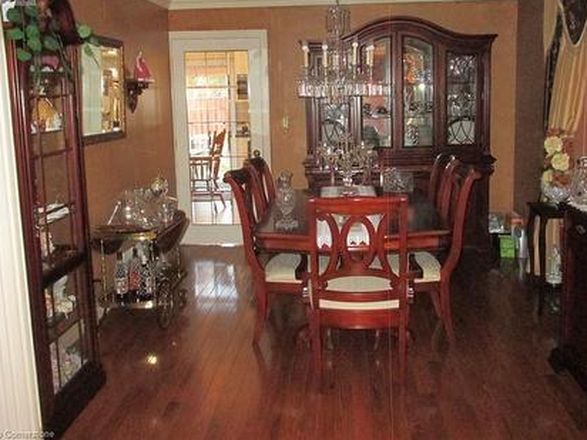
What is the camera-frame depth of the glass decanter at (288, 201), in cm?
340.2
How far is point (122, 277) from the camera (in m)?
3.633
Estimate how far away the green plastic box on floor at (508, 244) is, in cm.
485.2
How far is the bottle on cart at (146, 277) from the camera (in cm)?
365.4
